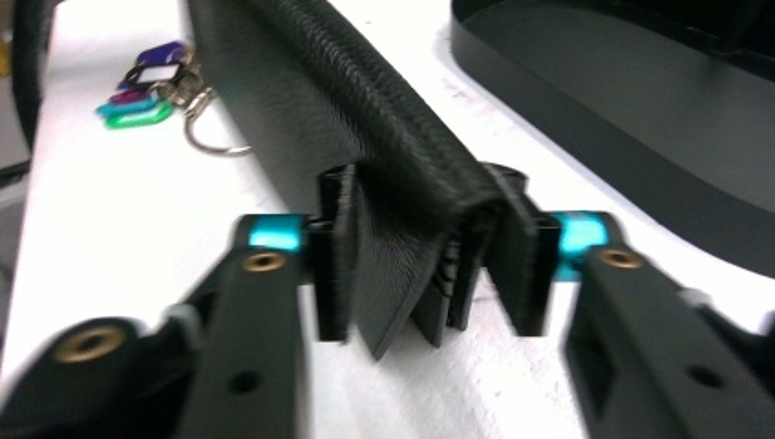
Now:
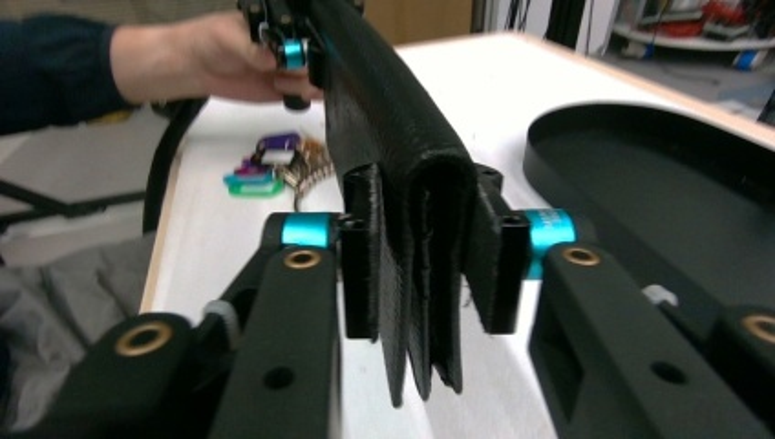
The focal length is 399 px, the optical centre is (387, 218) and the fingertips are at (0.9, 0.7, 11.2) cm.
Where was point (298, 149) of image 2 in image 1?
[184, 60]
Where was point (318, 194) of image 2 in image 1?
[216, 112]
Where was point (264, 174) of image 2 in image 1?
[145, 98]
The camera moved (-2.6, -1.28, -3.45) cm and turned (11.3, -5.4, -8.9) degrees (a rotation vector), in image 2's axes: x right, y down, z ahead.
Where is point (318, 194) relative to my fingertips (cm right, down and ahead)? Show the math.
Match in image 1: (216, 112)
Lens distortion: small
With the camera's turn undone = (216, 112) rotated by (-11.3, 5.4, 8.9) degrees = (275, 174)
Disparity in x = 275 − 318 = -43 px
Pixels from centre = 275 − 387 = -112 px
Depth = (focal length × move right − pixels from centre × move ahead) ÷ disparity = (399 × (-2.6) − (-112) × (-3.45)) ÷ (-43) = (-1037.4 − 386.4) ÷ (-43) = -1423.8 ÷ (-43) = 33.1 cm
Right of the camera = (x − centre x) × depth ÷ focal length = (318 − 387) × 33.1 ÷ 399 = -5.7 cm
Down from the camera = (y − centre y) × depth ÷ focal length = (194 − 218) × 33.1 ÷ 399 = -2.0 cm
From the fingertips = (right, down, depth) − fingertips = (-5.7, -2.0, 33.1) − (0.9, 0.7, 11.2) = (-6.6, -2.7, 21.9) cm
Is that point where the fingertips would close? no
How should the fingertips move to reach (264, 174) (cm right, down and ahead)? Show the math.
Match in image 1: (145, 98)
Lens distortion: small
With the camera's turn undone = (145, 98) rotated by (-11.3, 5.4, 8.9) degrees = (216, 154)
Disparity in x = 216 − 264 = -48 px
Pixels from centre = 216 − 387 = -171 px
Depth = (focal length × move right − pixels from centre × move ahead) ÷ disparity = (399 × (-2.6) − (-171) × (-3.45)) ÷ (-48) = (-1037.4 − 589.95) ÷ (-48) = -1627.35 ÷ (-48) = 33.9 cm
Right of the camera = (x − centre x) × depth ÷ focal length = (264 − 387) × 33.9 ÷ 399 = -10.5 cm
Down from the camera = (y − centre y) × depth ÷ focal length = (174 − 218) × 33.9 ÷ 399 = -3.7 cm
From the fingertips = (right, down, depth) − fingertips = (-10.5, -3.7, 33.9) − (0.9, 0.7, 11.2) = (-11.4, -4.4, 22.7) cm
Is that point where the fingertips would close? no
